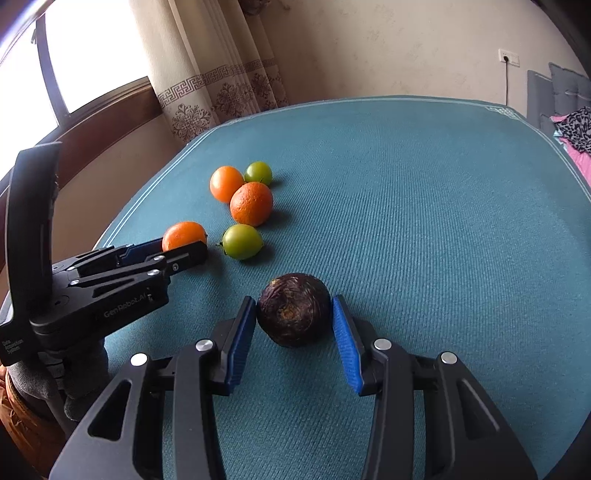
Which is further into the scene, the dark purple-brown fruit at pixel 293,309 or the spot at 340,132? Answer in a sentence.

Depth comparison of the dark purple-brown fruit at pixel 293,309 and the spot at 340,132: the farther is the spot at 340,132.

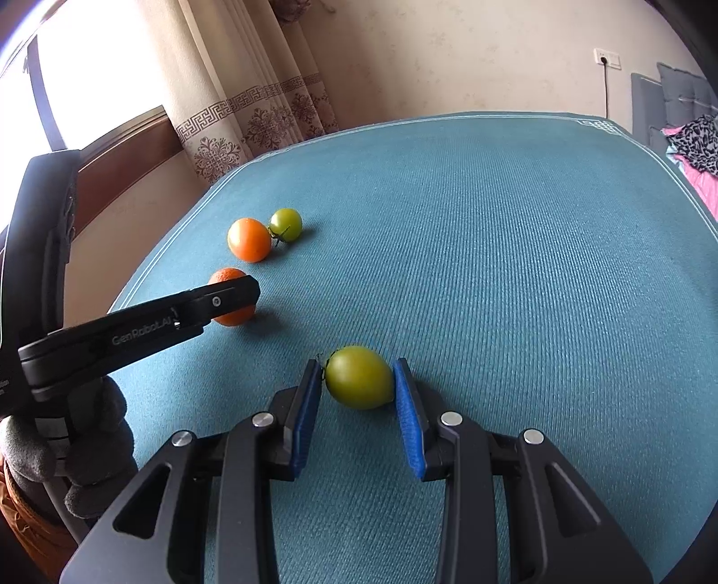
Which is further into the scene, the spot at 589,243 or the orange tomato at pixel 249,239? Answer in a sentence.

Depth comparison of the spot at 589,243 and the orange tomato at pixel 249,239: the farther is the orange tomato at pixel 249,239.

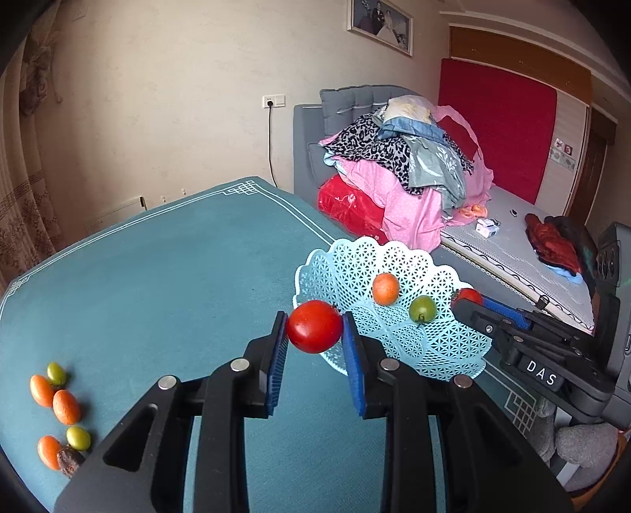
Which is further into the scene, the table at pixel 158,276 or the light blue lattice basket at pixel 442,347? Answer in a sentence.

Depth comparison of the table at pixel 158,276 and the light blue lattice basket at pixel 442,347: the farther is the table.

